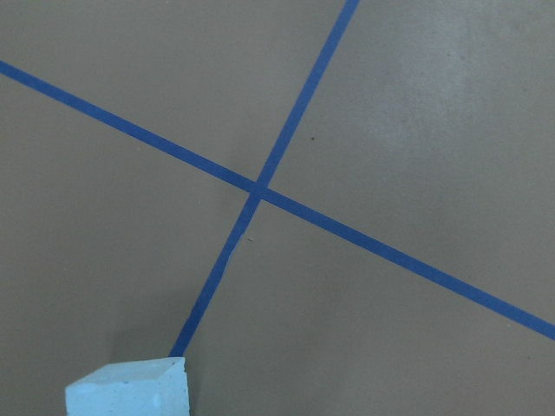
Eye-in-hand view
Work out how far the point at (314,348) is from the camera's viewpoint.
12.1 in
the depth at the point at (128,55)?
13.4 in
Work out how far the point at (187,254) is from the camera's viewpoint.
12.6 in
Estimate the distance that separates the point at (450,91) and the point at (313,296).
7.8 in
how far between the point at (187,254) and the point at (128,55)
7.0 in
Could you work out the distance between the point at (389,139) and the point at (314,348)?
6.9 in
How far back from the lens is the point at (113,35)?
13.5 in
